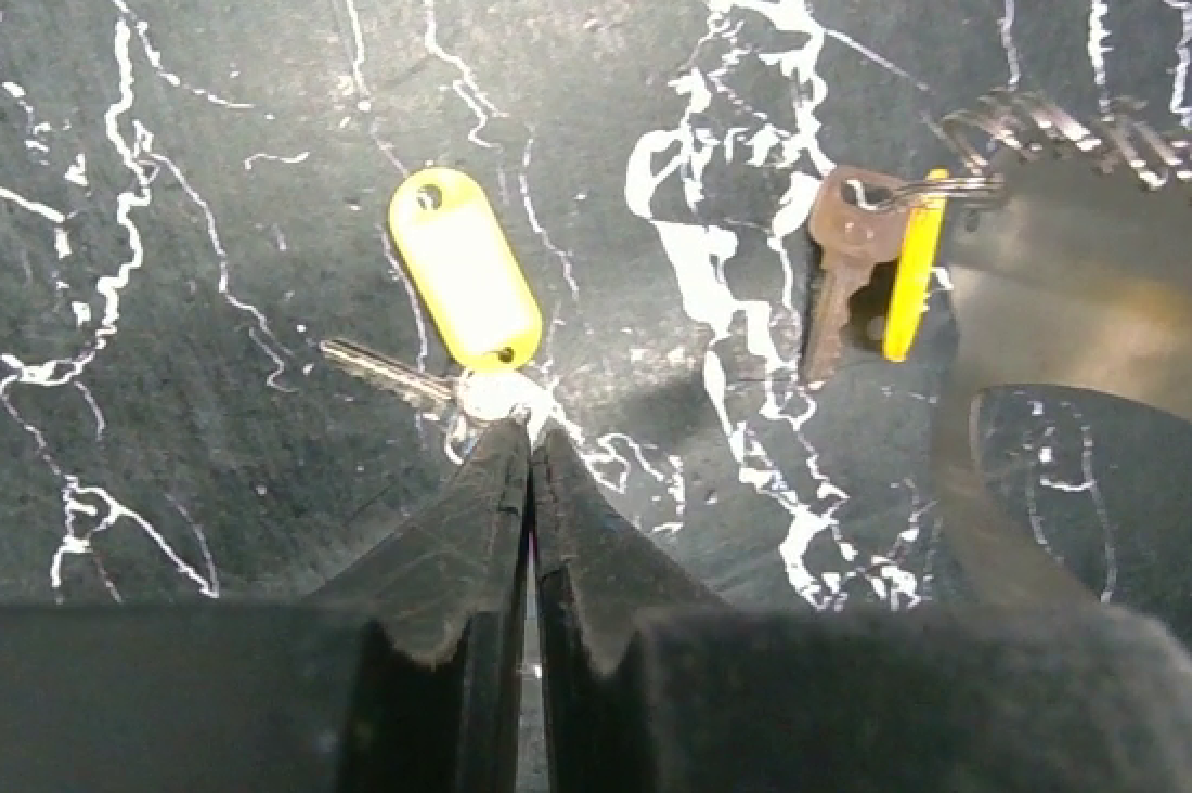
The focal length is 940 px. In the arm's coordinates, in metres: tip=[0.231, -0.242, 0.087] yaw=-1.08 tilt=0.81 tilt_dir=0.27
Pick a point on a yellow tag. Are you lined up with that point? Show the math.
Yellow tag: at (441, 217)
Where the gripper would land if it went straight down: (464, 383)
Offset right in the image ≈ -0.006 m
Offset up in the image ≈ 0.038 m
Image right, in the arm's axes = (cos(yaw), sin(yaw)) = (cos(-1.08), sin(-1.08)) = (0.471, -0.882)
Image up, in the arm's axes = (-sin(yaw), cos(yaw)) = (0.882, 0.471)
Move = offset right × image right + offset up × image up = -0.006 × (0.471, -0.882) + 0.038 × (0.882, 0.471) = (0.031, 0.023) m
Target = tip + move = (0.231, -0.242) + (0.031, 0.023) = (0.262, -0.219) m
Length of the move = √(0.031² + 0.023²) = 0.039 m
Lined up (within 0.02 m)? 0.039 ≥ 0.02, so no
